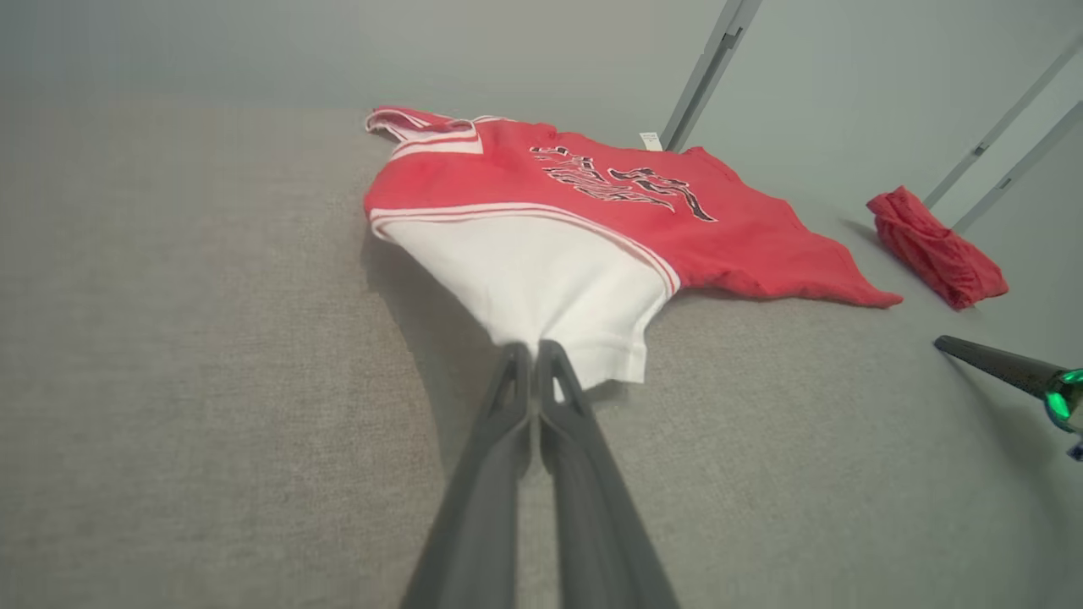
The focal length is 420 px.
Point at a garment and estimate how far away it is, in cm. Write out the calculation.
Position in the image: (949, 263)
Opposite edges: (877, 196), (986, 297)
Span in pixels = sqrt((986 - 877)^2 + (297 - 196)^2) = 149 px
True span ≈ 15.2 cm
Depth = focal length * true span / span in pixels = 420 * 15.2 / 149 = 42.8 cm
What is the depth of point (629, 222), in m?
0.259
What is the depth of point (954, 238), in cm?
40.7
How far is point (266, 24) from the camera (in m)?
0.484
